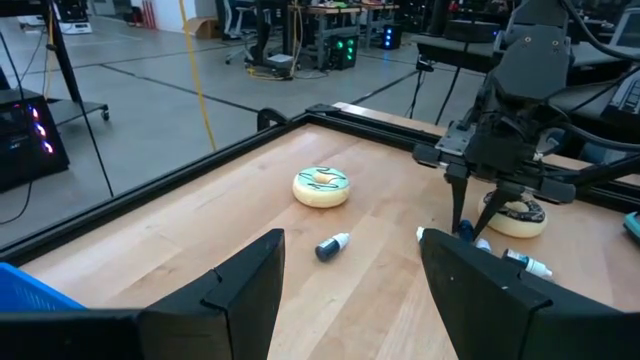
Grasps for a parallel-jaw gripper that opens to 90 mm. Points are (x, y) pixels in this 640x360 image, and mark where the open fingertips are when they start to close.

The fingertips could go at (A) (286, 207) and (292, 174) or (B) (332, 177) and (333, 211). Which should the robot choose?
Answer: B

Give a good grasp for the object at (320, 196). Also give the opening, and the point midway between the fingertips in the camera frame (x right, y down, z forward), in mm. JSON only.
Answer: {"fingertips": [[289, 190], [352, 194]], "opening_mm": 90, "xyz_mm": [-3, 13, 468]}

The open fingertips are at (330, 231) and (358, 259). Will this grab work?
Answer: Yes

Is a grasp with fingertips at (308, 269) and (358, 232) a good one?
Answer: Yes

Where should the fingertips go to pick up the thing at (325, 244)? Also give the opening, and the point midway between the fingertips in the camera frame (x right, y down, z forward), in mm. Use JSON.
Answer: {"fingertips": [[318, 239], [345, 263]], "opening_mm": 48, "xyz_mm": [10, 78, 371]}

